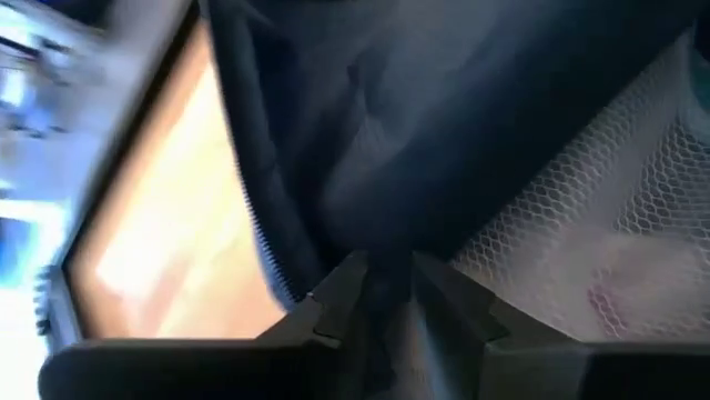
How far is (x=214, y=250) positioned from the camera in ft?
1.04

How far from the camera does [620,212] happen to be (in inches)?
5.28

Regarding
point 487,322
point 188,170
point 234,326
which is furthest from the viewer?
point 188,170

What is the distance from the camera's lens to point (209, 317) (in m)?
0.31

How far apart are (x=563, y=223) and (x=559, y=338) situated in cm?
9.8

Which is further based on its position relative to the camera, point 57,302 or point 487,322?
point 57,302

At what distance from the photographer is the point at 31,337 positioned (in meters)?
0.46

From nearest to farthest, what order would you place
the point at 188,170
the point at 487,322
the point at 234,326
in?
the point at 487,322 → the point at 234,326 → the point at 188,170

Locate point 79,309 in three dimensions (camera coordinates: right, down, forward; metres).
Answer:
(-0.324, 0.123, 0.414)

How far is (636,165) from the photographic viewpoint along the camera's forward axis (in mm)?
133

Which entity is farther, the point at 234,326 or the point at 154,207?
the point at 154,207

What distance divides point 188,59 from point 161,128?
0.08m

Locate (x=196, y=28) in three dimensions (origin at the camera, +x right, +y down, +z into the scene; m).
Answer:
(-0.172, -0.188, 0.381)

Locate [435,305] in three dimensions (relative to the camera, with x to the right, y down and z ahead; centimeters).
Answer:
(1.7, 2.2, 7.9)

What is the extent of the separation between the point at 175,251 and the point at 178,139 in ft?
0.38

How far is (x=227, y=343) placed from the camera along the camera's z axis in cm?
3.4

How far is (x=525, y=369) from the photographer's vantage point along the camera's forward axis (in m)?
0.05

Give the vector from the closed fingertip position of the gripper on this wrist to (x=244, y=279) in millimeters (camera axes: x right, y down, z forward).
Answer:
(-102, 42, 181)

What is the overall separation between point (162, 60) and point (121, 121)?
85mm

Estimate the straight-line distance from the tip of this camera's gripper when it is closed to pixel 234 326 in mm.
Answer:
224

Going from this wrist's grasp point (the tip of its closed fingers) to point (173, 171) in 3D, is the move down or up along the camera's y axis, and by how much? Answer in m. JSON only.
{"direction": "up", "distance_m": 0.052}

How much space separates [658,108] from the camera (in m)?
0.13

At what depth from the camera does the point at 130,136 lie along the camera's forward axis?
414 millimetres

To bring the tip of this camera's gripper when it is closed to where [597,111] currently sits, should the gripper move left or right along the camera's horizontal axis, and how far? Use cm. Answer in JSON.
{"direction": "right", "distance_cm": 8.3}

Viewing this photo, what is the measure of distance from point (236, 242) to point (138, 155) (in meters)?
0.20

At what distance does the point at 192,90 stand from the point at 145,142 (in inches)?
3.54

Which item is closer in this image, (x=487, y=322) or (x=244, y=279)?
(x=487, y=322)
